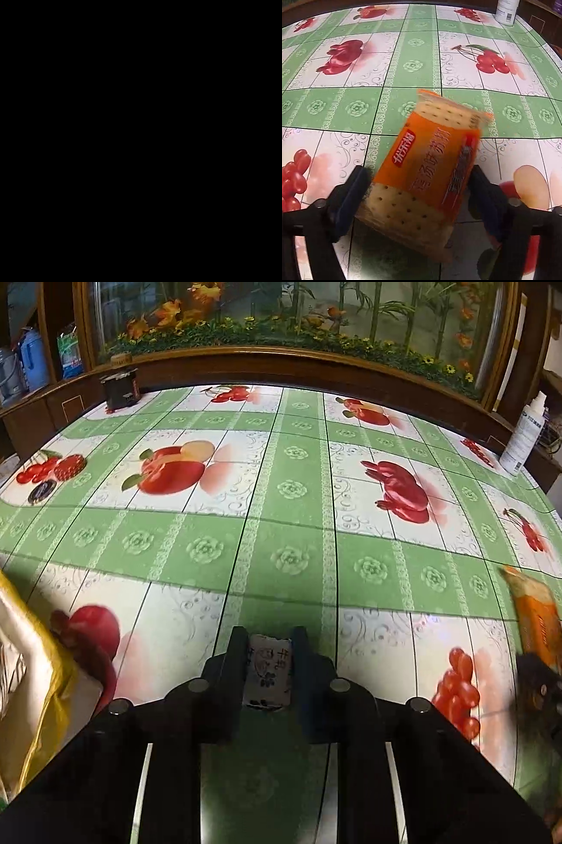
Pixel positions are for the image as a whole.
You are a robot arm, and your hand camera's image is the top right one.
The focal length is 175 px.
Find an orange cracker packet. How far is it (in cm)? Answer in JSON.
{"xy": [426, 162], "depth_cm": 10.5}
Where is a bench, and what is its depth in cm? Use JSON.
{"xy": [411, 63], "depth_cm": 19.8}
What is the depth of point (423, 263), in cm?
8.3
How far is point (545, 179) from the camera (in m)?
0.113
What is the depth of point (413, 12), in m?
0.307
